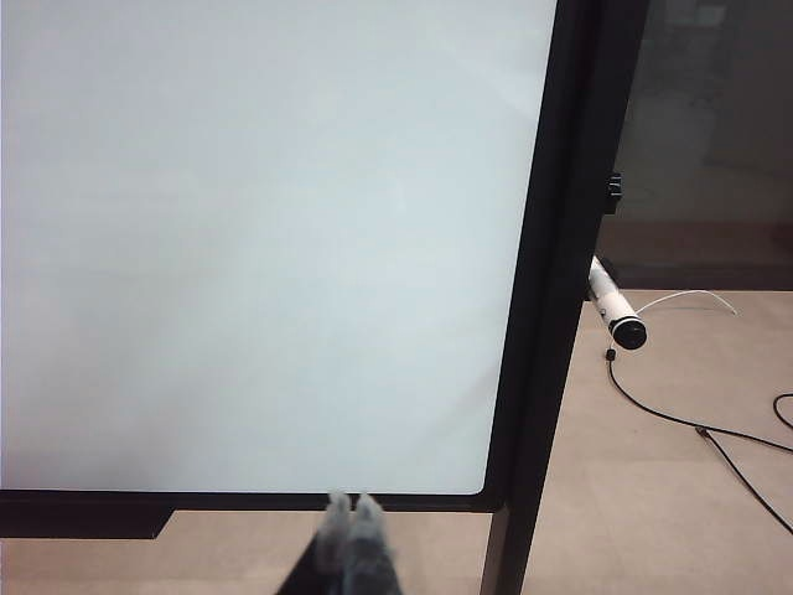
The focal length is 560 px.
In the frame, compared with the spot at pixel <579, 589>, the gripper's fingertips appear higher.
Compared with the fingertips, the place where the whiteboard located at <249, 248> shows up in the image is higher.
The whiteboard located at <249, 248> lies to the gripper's left.
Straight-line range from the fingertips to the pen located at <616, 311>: 221 mm.
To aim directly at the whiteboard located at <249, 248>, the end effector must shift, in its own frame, down.
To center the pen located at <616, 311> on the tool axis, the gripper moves 112 mm right and 73 mm down.
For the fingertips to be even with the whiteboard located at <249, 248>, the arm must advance 217 mm.
